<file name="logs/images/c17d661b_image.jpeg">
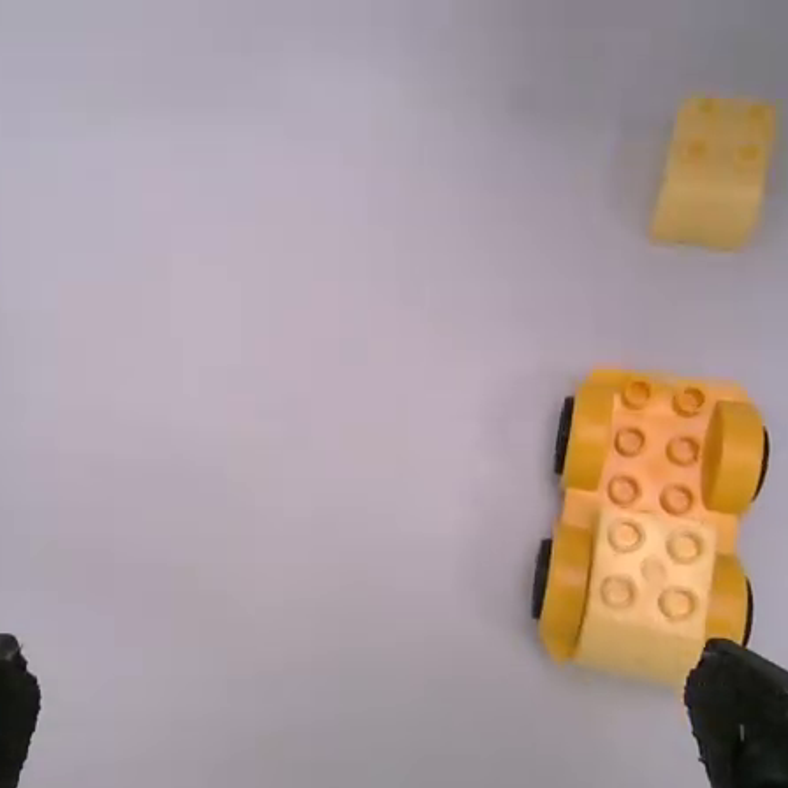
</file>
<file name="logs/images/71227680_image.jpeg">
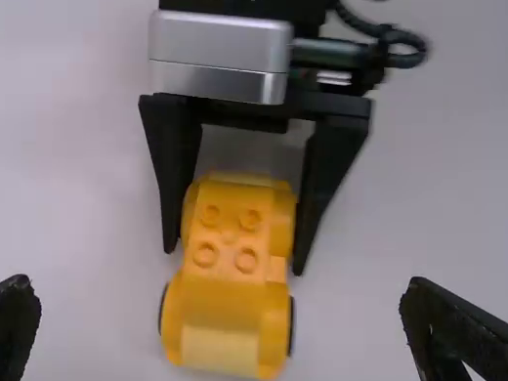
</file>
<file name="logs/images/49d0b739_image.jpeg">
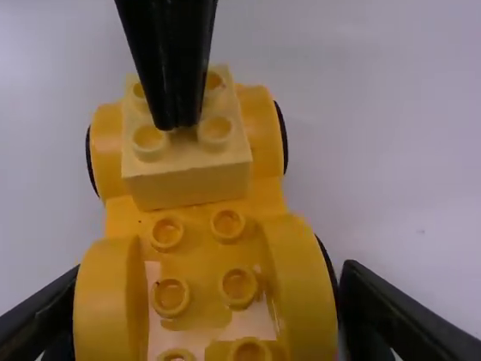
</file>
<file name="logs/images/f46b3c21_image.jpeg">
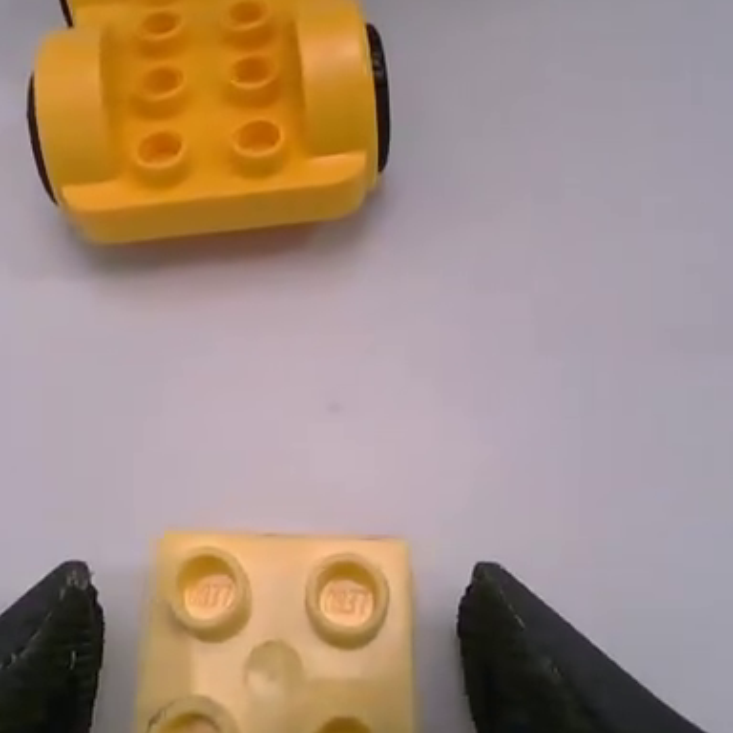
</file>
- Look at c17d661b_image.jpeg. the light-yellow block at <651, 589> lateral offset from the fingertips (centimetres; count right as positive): 8
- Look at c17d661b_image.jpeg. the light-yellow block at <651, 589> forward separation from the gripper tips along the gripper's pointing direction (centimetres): 8
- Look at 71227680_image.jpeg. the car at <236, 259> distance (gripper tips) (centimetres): 7
